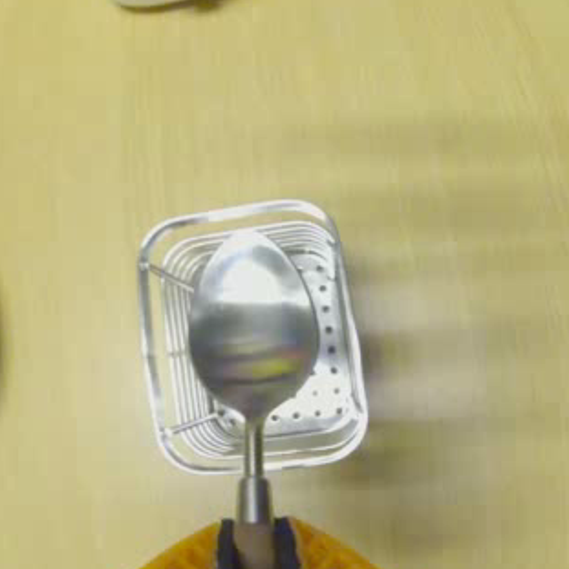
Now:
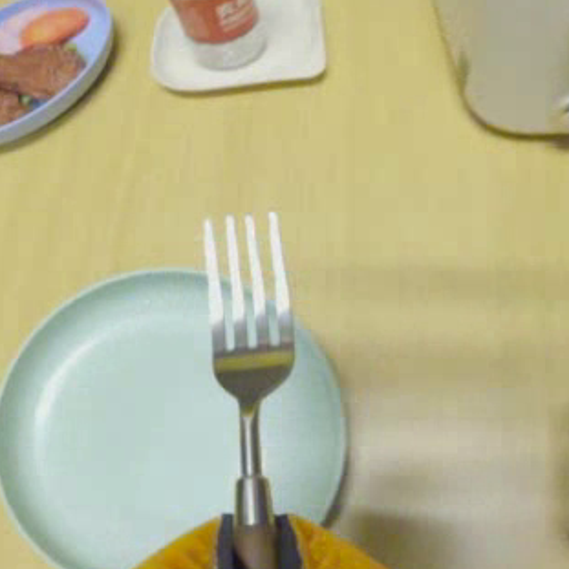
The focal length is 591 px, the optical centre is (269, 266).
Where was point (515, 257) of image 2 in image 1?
[140, 129]
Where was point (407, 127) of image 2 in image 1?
[52, 26]
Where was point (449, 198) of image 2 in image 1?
[82, 85]
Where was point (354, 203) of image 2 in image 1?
[1, 109]
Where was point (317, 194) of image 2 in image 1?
out of view
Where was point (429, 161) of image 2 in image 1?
[67, 54]
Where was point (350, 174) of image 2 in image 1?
[0, 82]
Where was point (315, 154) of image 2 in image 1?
out of view
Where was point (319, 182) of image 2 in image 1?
out of view
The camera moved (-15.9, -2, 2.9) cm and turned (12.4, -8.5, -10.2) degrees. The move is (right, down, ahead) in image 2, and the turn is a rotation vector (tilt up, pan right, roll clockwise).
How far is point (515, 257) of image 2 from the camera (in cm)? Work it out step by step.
In image 1: (140, 129)
Lens distortion: too large to triangulate
Estimated depth ≈ 32.7 cm
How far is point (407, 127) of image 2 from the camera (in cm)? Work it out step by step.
In image 1: (52, 26)
Lens distortion: too large to triangulate
Estimated depth ≈ 38.3 cm
